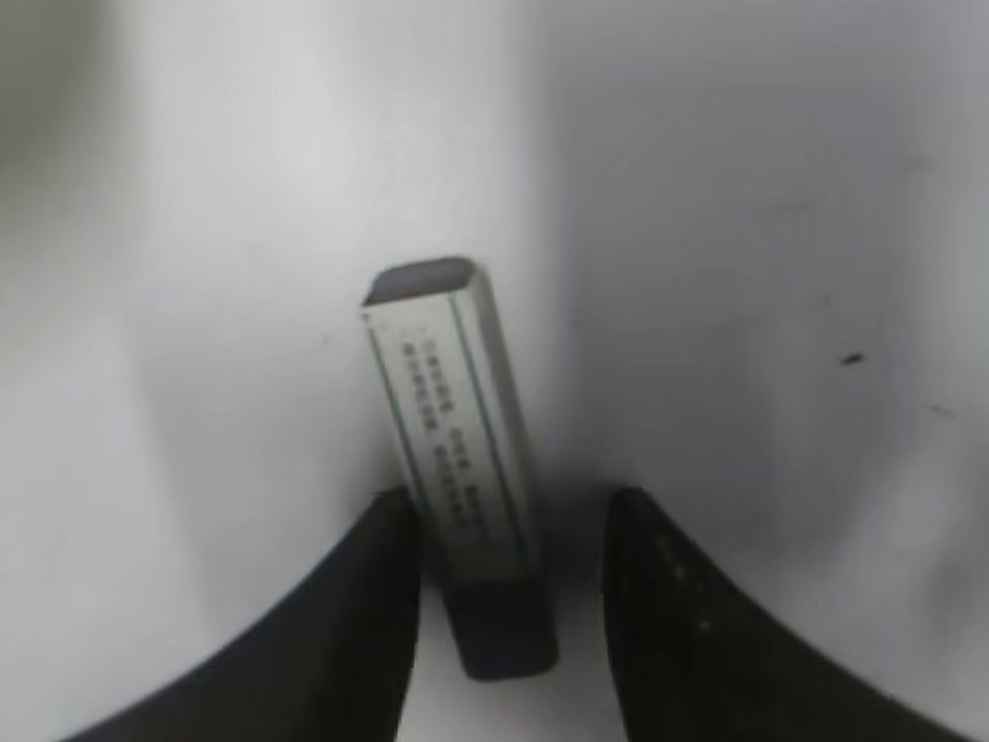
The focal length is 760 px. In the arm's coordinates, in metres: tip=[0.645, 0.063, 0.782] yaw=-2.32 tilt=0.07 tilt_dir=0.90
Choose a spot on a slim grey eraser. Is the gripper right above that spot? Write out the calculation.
Slim grey eraser: pixel (459, 450)
Going straight down, the gripper lands at: (509, 542)
Offset right in the picture ~ -0.006 m
Offset up in the picture ~ 0.020 m
Picture right, in the arm's axes = (cos(yaw), sin(yaw)) = (cos(-2.32), sin(-2.32)) = (-0.681, -0.732)
Picture up, in the arm's axes = (-sin(yaw), cos(yaw)) = (0.732, -0.681)
Move = offset right * picture right + offset up * picture up = -0.006 * (-0.681, -0.732) + 0.020 * (0.732, -0.681) = (0.019, -0.009) m
Goal = tip + move = (0.645, 0.063) + (0.019, -0.009) = (0.664, 0.054) m
Length of the move = sqrt(0.019**2 + (-0.009)**2) = 0.021 m
Lined up (within 0.02 m)? 0.021 >= 0.02, so no
